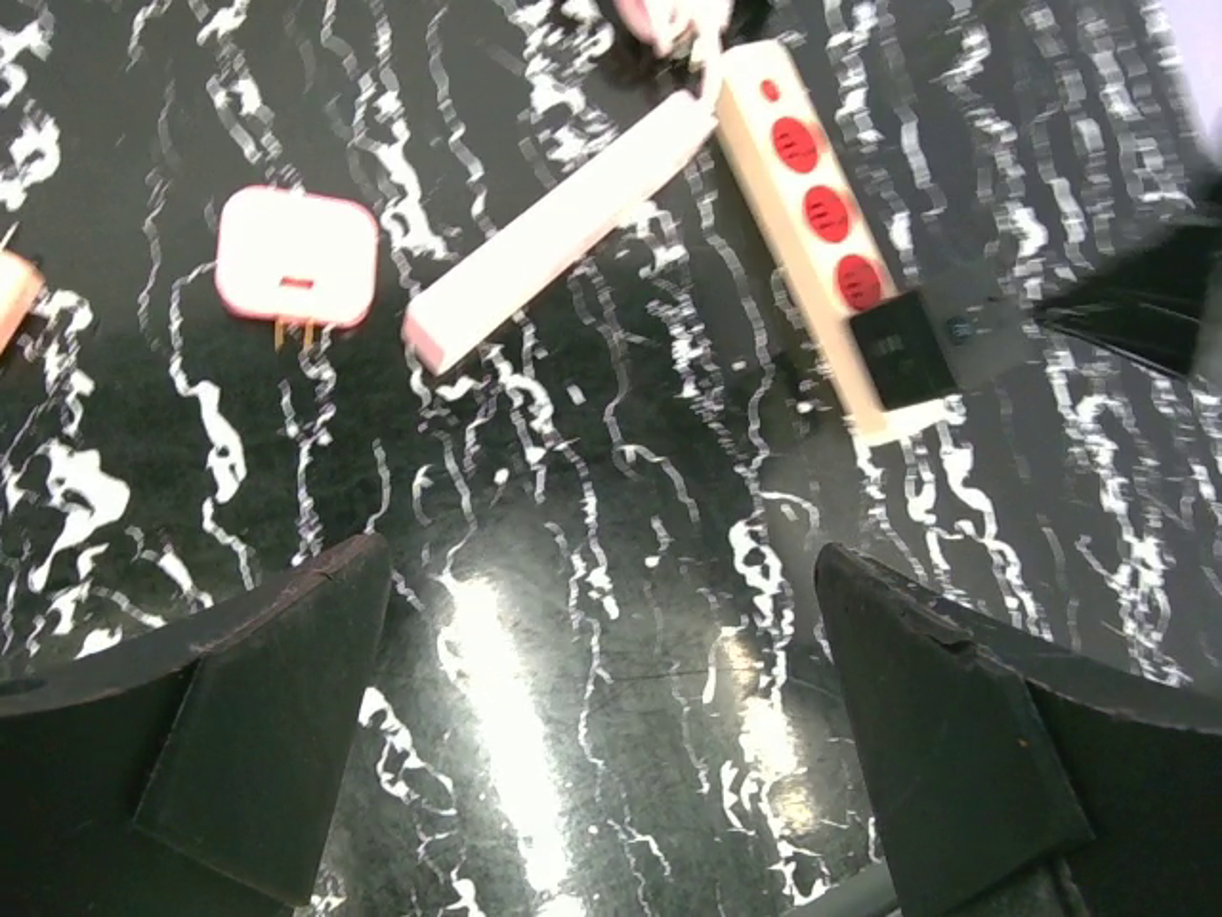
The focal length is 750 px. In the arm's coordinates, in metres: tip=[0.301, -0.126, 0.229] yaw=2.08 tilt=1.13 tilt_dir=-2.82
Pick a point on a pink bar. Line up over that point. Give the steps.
Pink bar: pixel (506, 272)
Spot straight below the gripper: (435, 601)
Offset right in the image ≈ 0.016 m
Offset up in the image ≈ 0.147 m
Image right, in the arm's axes = (cos(yaw), sin(yaw)) = (cos(2.08), sin(2.08)) = (-0.487, 0.873)
Image up, in the arm's axes = (-sin(yaw), cos(yaw)) = (-0.873, -0.487)
Move = offset right × image right + offset up × image up = 0.016 × (-0.487, 0.873) + 0.147 × (-0.873, -0.487) = (-0.136, -0.058) m
New position = tip + move = (0.301, -0.126) + (-0.136, -0.058) = (0.165, -0.184) m
Distance to move = √((-0.136)² + (-0.058)²) = 0.148 m
Lined up before moving (within 0.02 m)? 0.148 ≥ 0.02, so no
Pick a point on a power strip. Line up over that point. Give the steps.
Power strip: pixel (799, 195)
Spot straight below the gripper: (435, 601)
Offset right in the image ≈ 0.188 m
Offset up in the image ≈ 0.235 m
Image right, in the arm's axes = (cos(yaw), sin(yaw)) = (cos(2.08), sin(2.08)) = (-0.487, 0.873)
Image up, in the arm's axes = (-sin(yaw), cos(yaw)) = (-0.873, -0.487)
Move = offset right × image right + offset up × image up = 0.188 × (-0.487, 0.873) + 0.235 × (-0.873, -0.487) = (-0.297, 0.050) m
New position = tip + move = (0.301, -0.126) + (-0.297, 0.050) = (0.004, -0.076) m
Distance to move = √((-0.297)² + 0.050²) = 0.301 m
Lined up before moving (within 0.02 m)? 0.301 ≥ 0.02, so no
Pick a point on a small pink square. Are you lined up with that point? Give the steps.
Small pink square: pixel (294, 253)
Spot straight below the gripper: (435, 601)
Offset right in the image ≈ -0.076 m
Offset up in the image ≈ 0.151 m
Image right, in the arm's axes = (cos(yaw), sin(yaw)) = (cos(2.08), sin(2.08)) = (-0.487, 0.873)
Image up, in the arm's axes = (-sin(yaw), cos(yaw)) = (-0.873, -0.487)
Move = offset right × image right + offset up × image up = -0.076 × (-0.487, 0.873) + 0.151 × (-0.873, -0.487) = (-0.095, -0.140) m
New position = tip + move = (0.301, -0.126) + (-0.095, -0.140) = (0.206, -0.266) m
Distance to move = √((-0.095)² + (-0.140)²) = 0.169 m
Lined up (within 0.02 m)? 0.169 ≥ 0.02, so no
